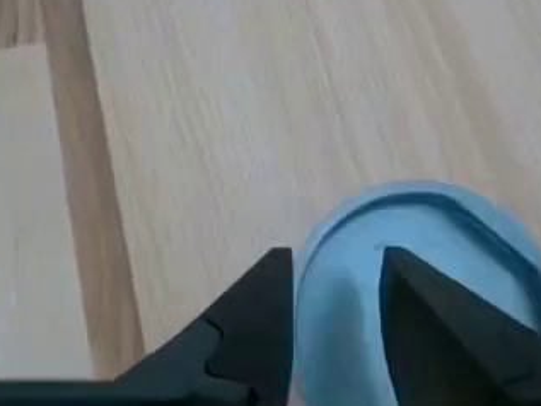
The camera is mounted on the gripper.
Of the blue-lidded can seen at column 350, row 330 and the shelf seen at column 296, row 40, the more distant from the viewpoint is the shelf.
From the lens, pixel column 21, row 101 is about 23.9 cm away.
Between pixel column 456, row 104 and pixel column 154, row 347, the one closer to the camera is pixel column 154, row 347.
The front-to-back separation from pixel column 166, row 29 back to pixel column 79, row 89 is 4.2 cm.
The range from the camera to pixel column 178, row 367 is 6.1 cm.
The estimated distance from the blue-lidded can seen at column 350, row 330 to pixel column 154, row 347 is 6.3 cm.
